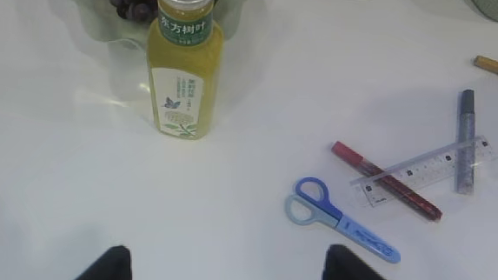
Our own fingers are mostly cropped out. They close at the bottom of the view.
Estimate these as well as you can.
find the forward offset of the ruler from the fingertips along the approach axis
a. 0.329 m
b. 0.657 m
c. 1.311 m
a

Need to know: does aligning with the bottle at column 186, row 39 require a leftward move of the jaws?
a. No
b. Yes
b

Where's the ruler relative to the claw, left or right?
a. left
b. right
b

Given the wrist camera frame, should the end effector be moved up or down to point directly at the bottle at column 186, row 39?
a. up
b. down
a

Say whether the silver glitter glue pen is left of the gripper.
a. Yes
b. No
b

How far ahead along the tool axis is the bottle at column 186, row 39 from the TCP?
a. 0.138 m
b. 0.379 m
c. 0.229 m
d. 0.629 m
c

